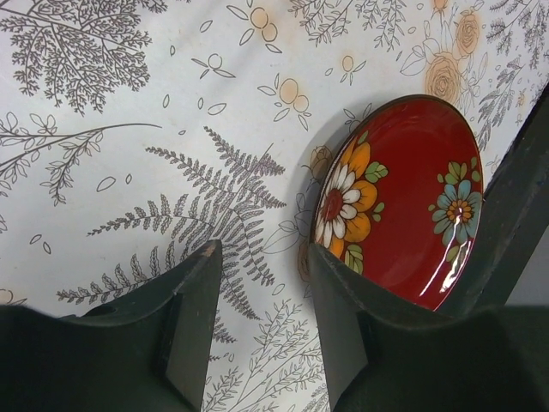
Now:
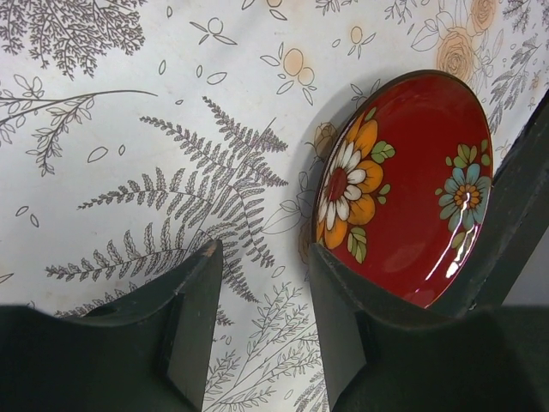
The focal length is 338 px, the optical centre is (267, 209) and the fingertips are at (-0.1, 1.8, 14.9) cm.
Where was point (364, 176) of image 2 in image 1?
[358, 195]
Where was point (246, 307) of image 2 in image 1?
[248, 325]
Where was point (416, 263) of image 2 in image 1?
[412, 278]
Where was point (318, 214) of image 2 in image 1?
[316, 233]
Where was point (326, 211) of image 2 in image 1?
[323, 230]
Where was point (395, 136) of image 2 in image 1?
[387, 157]
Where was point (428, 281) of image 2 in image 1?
[424, 294]
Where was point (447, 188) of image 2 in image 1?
[440, 204]
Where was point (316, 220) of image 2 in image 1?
[314, 239]
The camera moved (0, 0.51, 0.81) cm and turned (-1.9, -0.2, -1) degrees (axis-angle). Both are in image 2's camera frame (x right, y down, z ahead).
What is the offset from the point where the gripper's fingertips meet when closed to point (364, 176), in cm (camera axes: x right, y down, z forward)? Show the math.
Same point in image 1: (358, 195)
Lens distortion: small
Corrected for the turn = (358, 195) rotated by (1.9, 0.2, 1) degrees = (360, 185)
Shift in y = 185 - 176 = 9 px, too small to triangulate
Depth ≈ 19.4 cm
Right of the camera = (x - centre x) · depth / focal length = (364 - 267) · 19.4 / 338 = 5.6 cm
Down from the camera = (y - centre y) · depth / focal length = (176 - 209) · 19.4 / 338 = -1.9 cm
Offset = (right, down, depth) - fingertips = (5.6, -1.9, 19.4) - (-0.1, 1.8, 14.9) = (5.7, -3.7, 4.5) cm
Between the fingers? no
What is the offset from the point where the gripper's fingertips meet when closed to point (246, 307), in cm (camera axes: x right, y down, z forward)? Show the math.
Same point in image 1: (248, 325)
Lens distortion: small
Corrected for the turn = (248, 325) rotated by (1.9, 0.2, 1) degrees = (247, 312)
Shift in y = 312 - 307 = 5 px, too small to triangulate
Depth ≈ 18.5 cm
Right of the camera = (x - centre x) · depth / focal length = (246 - 267) · 18.5 / 338 = -1.1 cm
Down from the camera = (y - centre y) · depth / focal length = (307 - 209) · 18.5 / 338 = 5.4 cm
Offset = (right, down, depth) - fingertips = (-1.1, 5.4, 18.5) - (-0.1, 1.8, 14.9) = (-1.0, 3.6, 3.6) cm
Between the fingers? no
